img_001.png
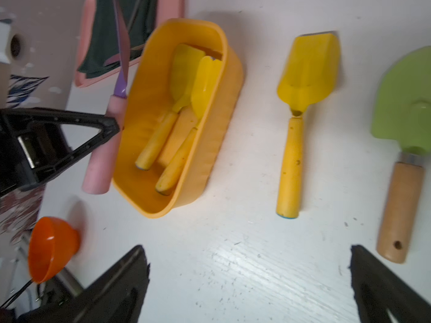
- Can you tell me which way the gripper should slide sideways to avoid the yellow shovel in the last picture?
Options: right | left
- left
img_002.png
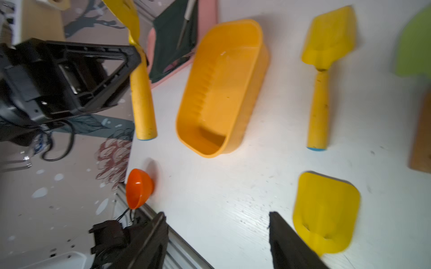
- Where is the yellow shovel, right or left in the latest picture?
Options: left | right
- right
